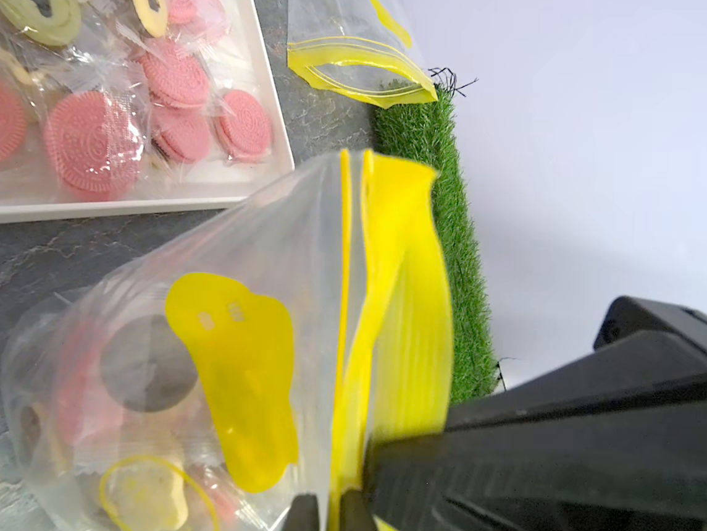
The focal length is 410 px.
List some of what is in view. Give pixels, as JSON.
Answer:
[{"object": "ziploc bag", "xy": [301, 248]}]

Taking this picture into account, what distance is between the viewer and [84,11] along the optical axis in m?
0.179

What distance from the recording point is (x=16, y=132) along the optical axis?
167mm

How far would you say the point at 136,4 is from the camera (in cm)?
20.3

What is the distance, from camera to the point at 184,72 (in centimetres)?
24.1

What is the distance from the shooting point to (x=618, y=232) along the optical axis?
0.594 m

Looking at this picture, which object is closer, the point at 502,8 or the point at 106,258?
the point at 106,258

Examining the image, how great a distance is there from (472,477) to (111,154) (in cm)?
20.0

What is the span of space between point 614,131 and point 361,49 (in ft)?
1.259

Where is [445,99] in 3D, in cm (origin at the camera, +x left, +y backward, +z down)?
(-9.8, -46.9, -16.8)

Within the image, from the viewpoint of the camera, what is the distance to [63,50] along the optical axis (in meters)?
0.171

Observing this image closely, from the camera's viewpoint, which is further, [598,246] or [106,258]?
[598,246]

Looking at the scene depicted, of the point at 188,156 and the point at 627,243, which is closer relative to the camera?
the point at 188,156

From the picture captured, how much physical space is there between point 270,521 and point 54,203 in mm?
169

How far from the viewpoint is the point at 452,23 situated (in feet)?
2.122

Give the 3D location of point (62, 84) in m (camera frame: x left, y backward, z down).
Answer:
(0.127, -0.174, -0.074)

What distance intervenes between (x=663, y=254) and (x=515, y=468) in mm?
622

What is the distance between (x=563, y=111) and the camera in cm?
60.1
